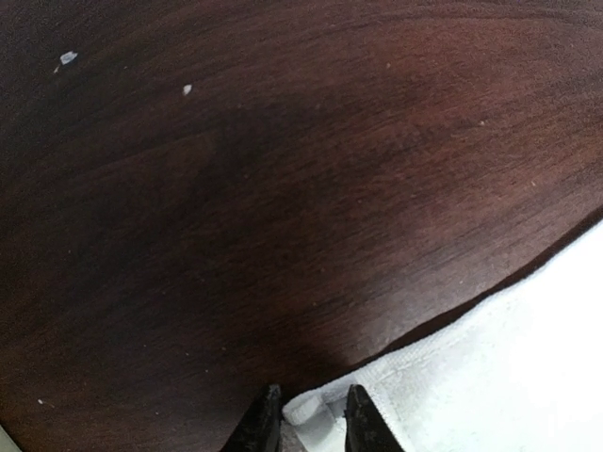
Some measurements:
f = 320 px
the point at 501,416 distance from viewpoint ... 10.0 cm
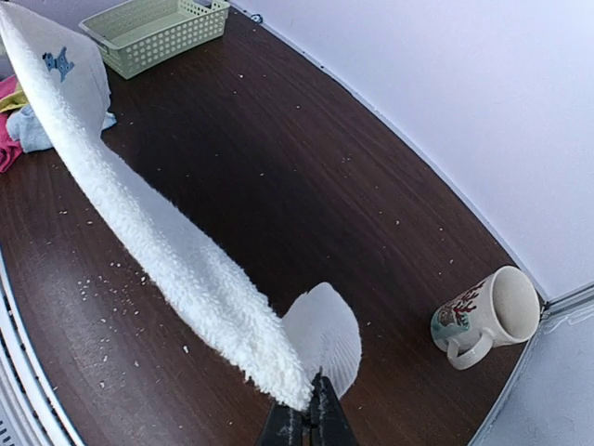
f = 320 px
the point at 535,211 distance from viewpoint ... 46.3 cm
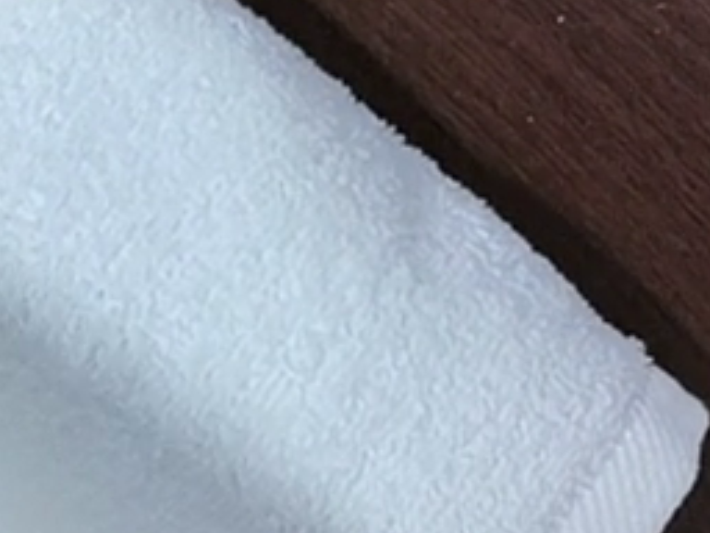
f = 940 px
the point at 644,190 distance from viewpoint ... 14.2 cm
